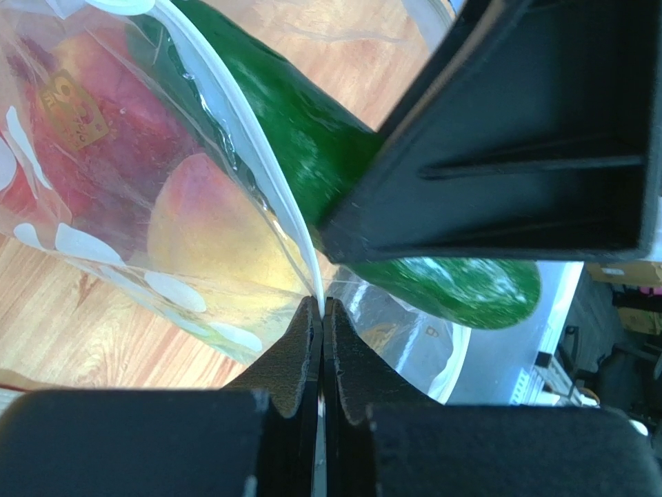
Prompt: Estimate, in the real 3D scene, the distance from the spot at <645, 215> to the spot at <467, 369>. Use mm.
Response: 634 millimetres.

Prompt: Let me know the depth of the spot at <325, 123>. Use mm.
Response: 131 millimetres.

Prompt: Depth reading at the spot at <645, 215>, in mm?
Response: 98 millimetres.

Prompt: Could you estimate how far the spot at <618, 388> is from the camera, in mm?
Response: 2908 millimetres.

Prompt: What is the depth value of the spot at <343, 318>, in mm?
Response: 123 millimetres.

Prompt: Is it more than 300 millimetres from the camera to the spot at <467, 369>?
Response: Yes.

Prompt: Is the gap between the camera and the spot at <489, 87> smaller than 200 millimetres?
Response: Yes.

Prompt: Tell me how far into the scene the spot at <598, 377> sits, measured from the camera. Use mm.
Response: 2894 millimetres.

